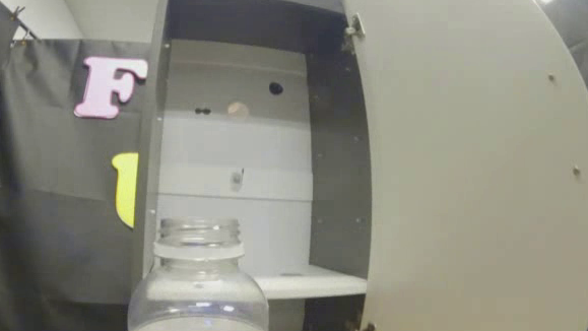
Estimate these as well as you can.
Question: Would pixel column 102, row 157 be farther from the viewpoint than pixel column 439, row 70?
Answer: Yep

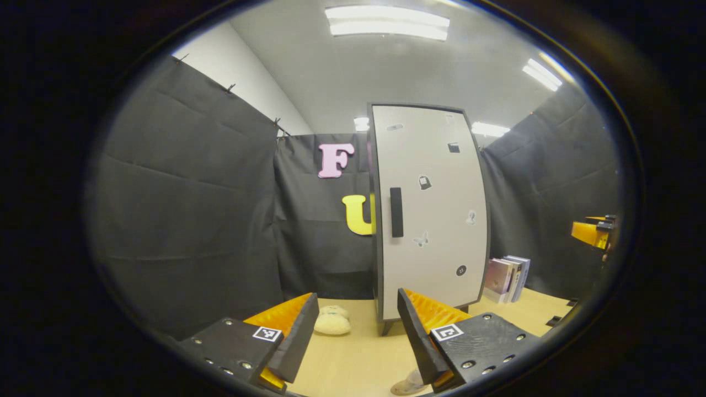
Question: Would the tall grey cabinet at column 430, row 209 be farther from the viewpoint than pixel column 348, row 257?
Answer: Nope

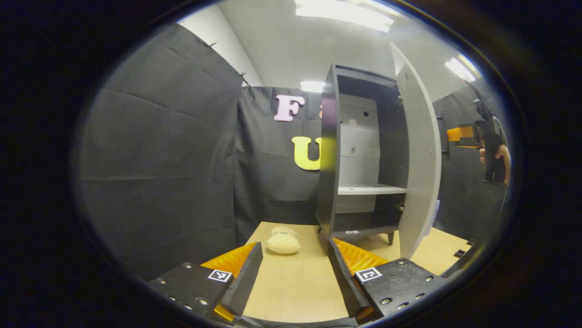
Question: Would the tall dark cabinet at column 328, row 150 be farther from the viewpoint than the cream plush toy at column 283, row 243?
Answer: Yep

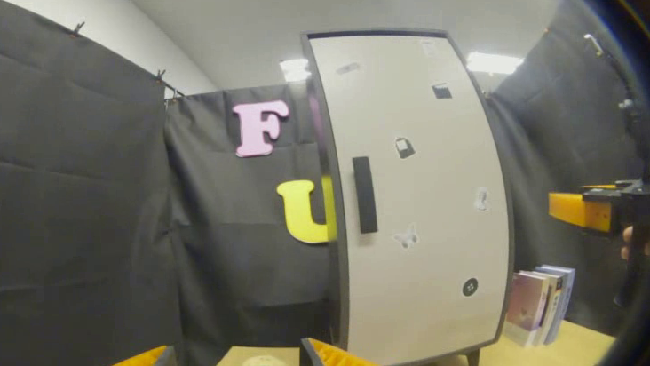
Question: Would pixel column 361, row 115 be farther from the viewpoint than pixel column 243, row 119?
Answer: Nope

